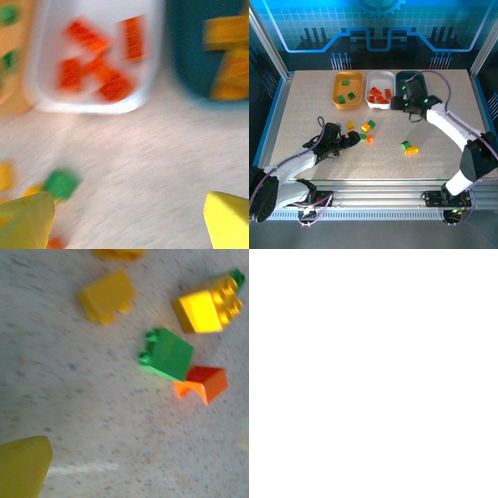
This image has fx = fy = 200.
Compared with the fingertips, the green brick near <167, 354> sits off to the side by 1.3 centimetres right.
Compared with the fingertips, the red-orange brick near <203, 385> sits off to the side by 4.2 centimetres right.
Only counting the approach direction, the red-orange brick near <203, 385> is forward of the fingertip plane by 6.8 centimetres.
